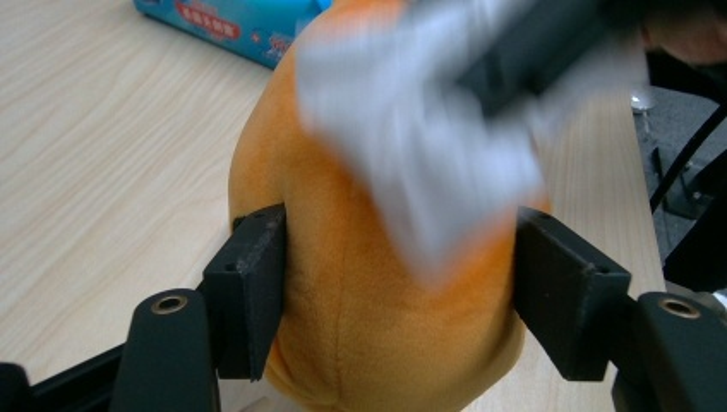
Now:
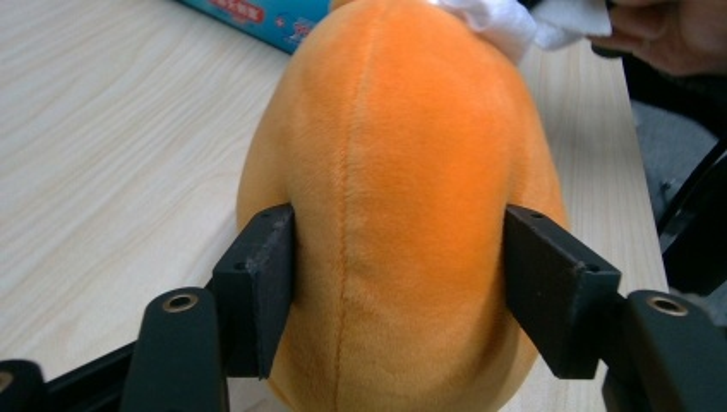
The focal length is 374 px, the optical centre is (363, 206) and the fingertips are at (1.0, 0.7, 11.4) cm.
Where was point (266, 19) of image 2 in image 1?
[242, 35]
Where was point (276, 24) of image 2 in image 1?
[253, 40]
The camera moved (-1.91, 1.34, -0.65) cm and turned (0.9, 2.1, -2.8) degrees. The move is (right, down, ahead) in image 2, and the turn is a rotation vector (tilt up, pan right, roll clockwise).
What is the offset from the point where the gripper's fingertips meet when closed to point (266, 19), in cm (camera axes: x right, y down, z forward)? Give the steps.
In image 1: (242, 35)
Lens distortion: small
With the camera's turn undone = (242, 35) rotated by (-0.9, -2.1, 2.8) degrees = (236, 34)
Disparity in x = 236 - 266 = -30 px
Pixels from centre = 236 - 363 = -127 px
Depth = (focal length * move right - pixels from centre * move ahead) / disparity = (374 * (-1.91) - (-127) * (-0.65)) / (-30) = (-714.34 - 82.55) / (-30) = -796.89 / (-30) = 26.6 cm
Right of the camera = (x - centre x) * depth / focal length = (266 - 363) * 26.6 / 374 = -6.9 cm
Down from the camera = (y - centre y) * depth / focal length = (19 - 206) * 26.6 / 374 = -13.3 cm
From the fingertips = (right, down, depth) - fingertips = (-6.9, -13.3, 26.6) - (1.0, 0.7, 11.4) = (-7.9, -14.0, 15.2) cm
Between the fingers? no
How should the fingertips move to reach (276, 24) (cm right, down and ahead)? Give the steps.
In image 1: (253, 40)
Lens distortion: small
With the camera's turn undone = (253, 40) rotated by (-0.9, -2.1, 2.8) degrees = (247, 40)
Disparity in x = 247 - 276 = -29 px
Pixels from centre = 247 - 363 = -116 px
Depth = (focal length * move right - pixels from centre * move ahead) / disparity = (374 * (-1.91) - (-116) * (-0.65)) / (-29) = (-714.34 - 75.4) / (-29) = -789.74 / (-29) = 27.2 cm
Right of the camera = (x - centre x) * depth / focal length = (276 - 363) * 27.2 / 374 = -6.3 cm
Down from the camera = (y - centre y) * depth / focal length = (24 - 206) * 27.2 / 374 = -13.2 cm
From the fingertips = (right, down, depth) - fingertips = (-6.3, -13.2, 27.2) - (1.0, 0.7, 11.4) = (-7.3, -13.9, 15.8) cm
Between the fingers? no
